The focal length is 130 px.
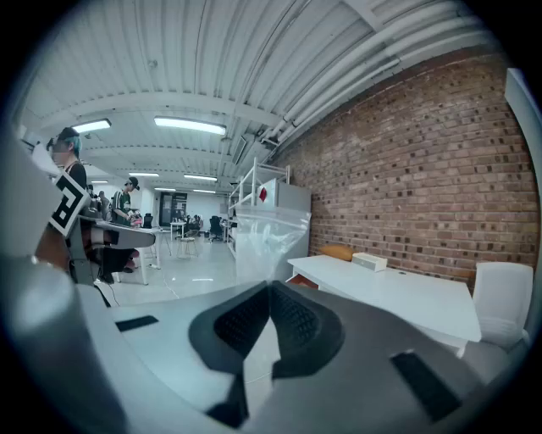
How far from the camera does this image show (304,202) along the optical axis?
153.5 cm

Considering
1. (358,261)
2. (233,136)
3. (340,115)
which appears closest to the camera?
(358,261)

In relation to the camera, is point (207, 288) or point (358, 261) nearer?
point (358, 261)

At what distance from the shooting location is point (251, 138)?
2.331 m

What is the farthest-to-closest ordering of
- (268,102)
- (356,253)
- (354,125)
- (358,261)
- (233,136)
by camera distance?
(233,136), (268,102), (354,125), (356,253), (358,261)

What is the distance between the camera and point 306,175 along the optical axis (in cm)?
178.2

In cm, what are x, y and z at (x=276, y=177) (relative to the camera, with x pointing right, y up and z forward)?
(6.8, 74.2, 220.7)

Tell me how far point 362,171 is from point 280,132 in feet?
5.381

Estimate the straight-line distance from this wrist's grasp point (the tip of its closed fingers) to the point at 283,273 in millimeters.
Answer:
1438

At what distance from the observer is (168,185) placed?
3.967 metres

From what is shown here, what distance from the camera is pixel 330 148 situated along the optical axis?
1384mm

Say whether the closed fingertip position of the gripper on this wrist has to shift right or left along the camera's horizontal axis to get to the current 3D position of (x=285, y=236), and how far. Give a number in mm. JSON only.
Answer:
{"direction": "right", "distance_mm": 19}

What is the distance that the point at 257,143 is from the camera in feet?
7.605

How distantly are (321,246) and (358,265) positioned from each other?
0.609m

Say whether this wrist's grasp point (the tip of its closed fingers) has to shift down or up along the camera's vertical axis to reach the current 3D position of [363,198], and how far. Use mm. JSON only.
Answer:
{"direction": "up", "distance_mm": 245}

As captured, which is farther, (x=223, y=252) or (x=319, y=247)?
(x=223, y=252)

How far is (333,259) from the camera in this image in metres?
1.082

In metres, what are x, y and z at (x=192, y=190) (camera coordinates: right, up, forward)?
(-2.963, 1.080, 4.241)

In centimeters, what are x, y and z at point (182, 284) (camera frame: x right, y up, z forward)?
(-145.7, -105.0, 169.1)

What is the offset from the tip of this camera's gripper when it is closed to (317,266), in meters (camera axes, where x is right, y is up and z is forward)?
(0.348, -0.309, 0.816)

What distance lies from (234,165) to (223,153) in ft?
1.821

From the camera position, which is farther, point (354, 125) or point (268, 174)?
point (268, 174)

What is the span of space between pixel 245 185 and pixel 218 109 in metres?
1.596

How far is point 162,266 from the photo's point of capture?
2.090 metres

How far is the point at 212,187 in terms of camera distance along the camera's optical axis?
4.360 metres

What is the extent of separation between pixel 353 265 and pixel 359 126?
1.373 meters

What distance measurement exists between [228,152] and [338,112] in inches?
113.95
